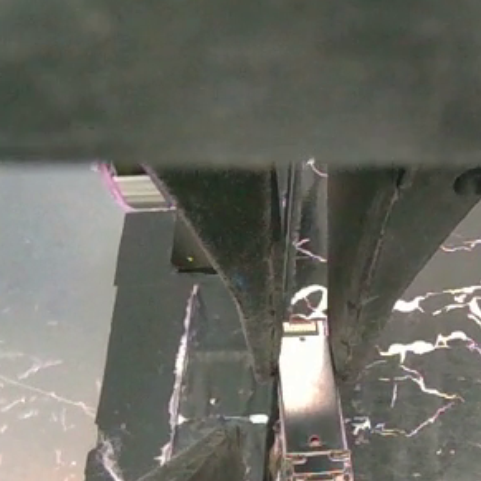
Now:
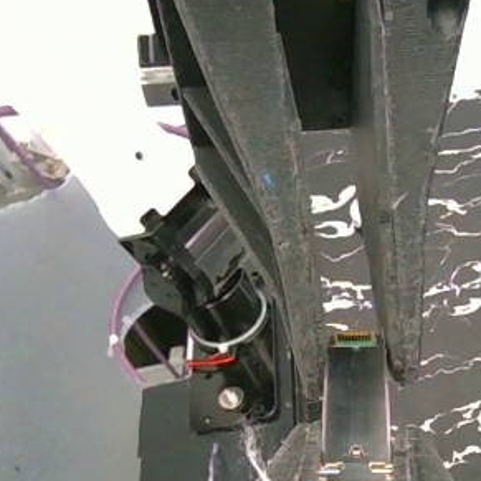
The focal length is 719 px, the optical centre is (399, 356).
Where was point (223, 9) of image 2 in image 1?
moved
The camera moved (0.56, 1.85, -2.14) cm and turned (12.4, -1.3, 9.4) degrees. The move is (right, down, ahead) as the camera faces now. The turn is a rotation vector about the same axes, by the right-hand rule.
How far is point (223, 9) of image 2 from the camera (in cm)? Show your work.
In image 1: it moved, so can't triangulate
Estimated depth ≈ 12.8 cm
